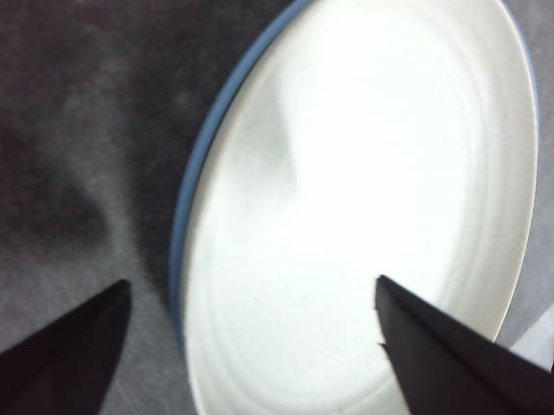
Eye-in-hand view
Question: how far to strafe and how far to raise or lower to aim at the blue plate seen at (192,195)
Tell me briefly.
Answer: You'd go 2 cm left and 2 cm up.

Question: Find a white plate. Give the pixel, then the depth in centimetres.
Answer: (372,195), 19 cm

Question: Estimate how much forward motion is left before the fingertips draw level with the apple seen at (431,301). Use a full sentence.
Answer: I'd need a view that shows the apple, and this one doesn't.

